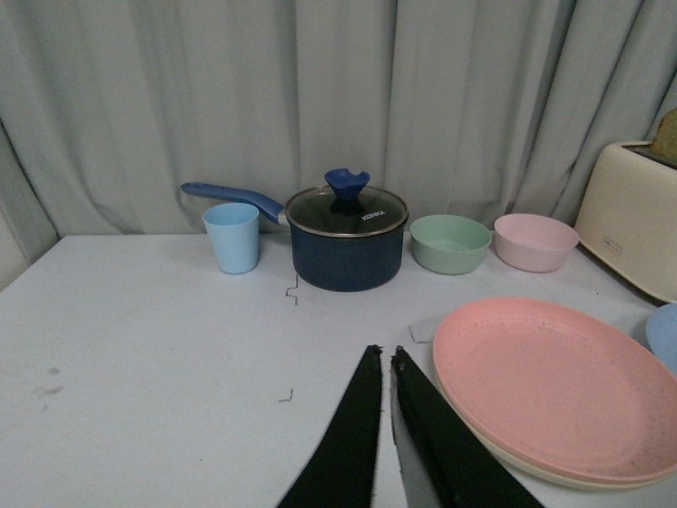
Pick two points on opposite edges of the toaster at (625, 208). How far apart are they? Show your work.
True size ≈ 19.9 cm
Edges: (625, 143), (625, 278)
Size in pixels = 278 - 143 = 135 px
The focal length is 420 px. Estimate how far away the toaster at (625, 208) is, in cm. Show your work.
Distance from the camera = focal length × true size / size in pixels = 420 × 19.9 / 135 = 61.9 cm
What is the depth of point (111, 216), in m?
0.699
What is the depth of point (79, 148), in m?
0.618
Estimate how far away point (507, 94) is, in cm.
58.8
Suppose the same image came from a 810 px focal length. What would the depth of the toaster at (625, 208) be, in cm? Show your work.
Distance from the camera = focal length × true size / size in pixels = 810 × 19.9 / 135 = 119.4 cm
